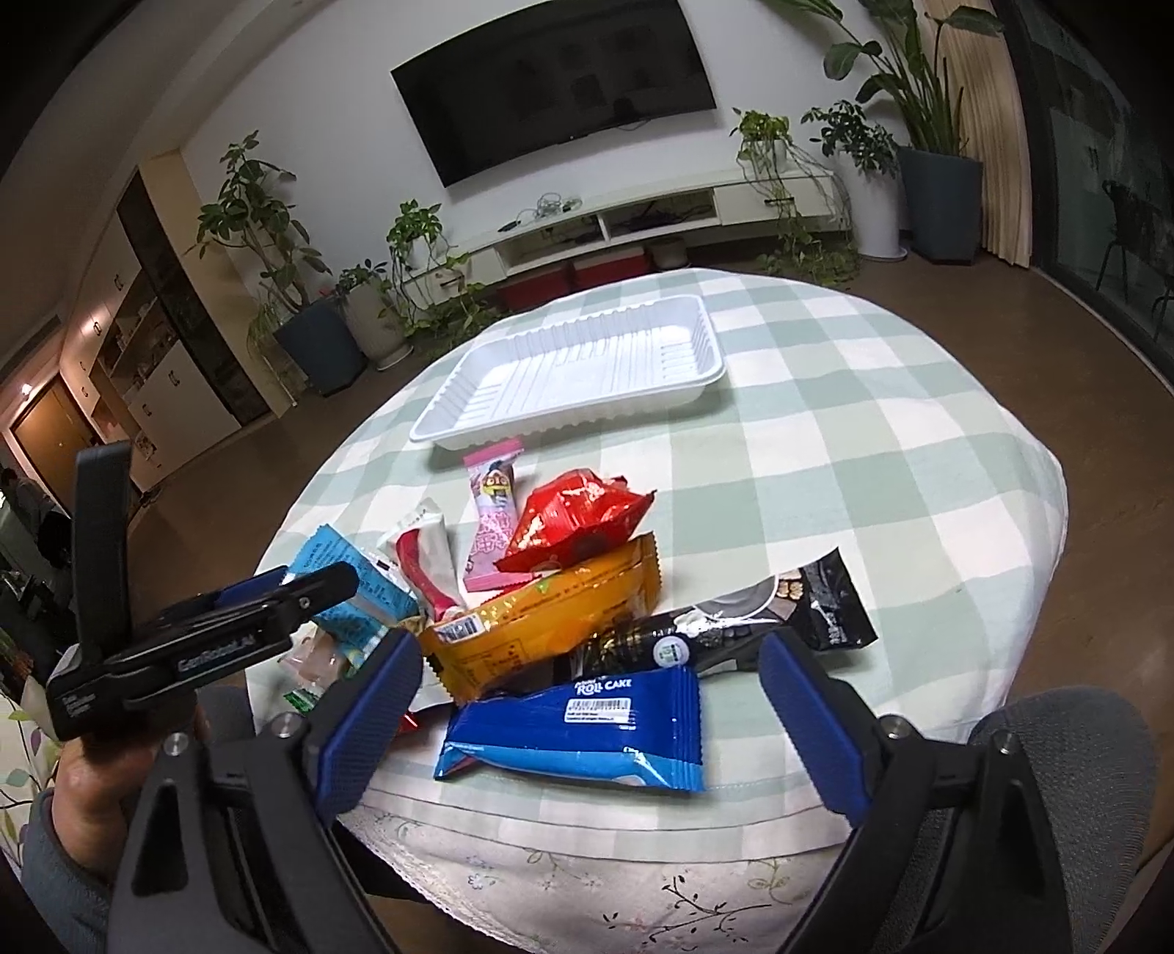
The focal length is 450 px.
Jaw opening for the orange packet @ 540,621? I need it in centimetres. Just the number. 3.4
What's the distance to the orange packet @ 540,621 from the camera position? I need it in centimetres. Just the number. 18.6
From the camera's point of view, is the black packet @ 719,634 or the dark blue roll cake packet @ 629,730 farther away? black packet
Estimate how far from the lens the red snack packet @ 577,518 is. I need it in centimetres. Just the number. 20.5
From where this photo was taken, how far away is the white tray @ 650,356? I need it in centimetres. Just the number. 41.8
